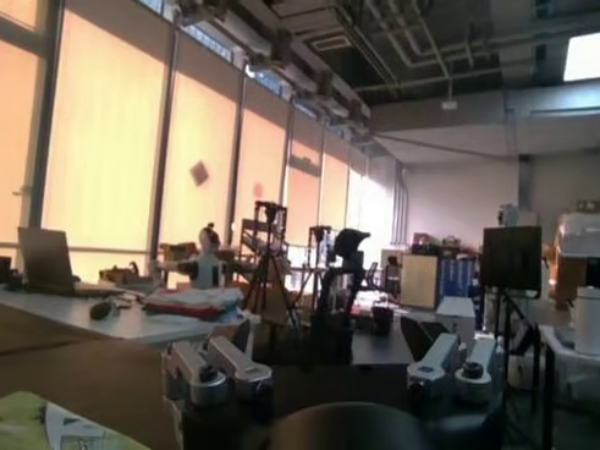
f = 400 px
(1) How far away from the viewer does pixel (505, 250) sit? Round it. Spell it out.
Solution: two hundred nine centimetres
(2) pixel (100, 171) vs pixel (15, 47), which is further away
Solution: pixel (100, 171)
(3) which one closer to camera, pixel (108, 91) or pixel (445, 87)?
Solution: pixel (108, 91)
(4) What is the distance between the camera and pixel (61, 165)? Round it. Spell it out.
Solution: three hundred seventy-six centimetres
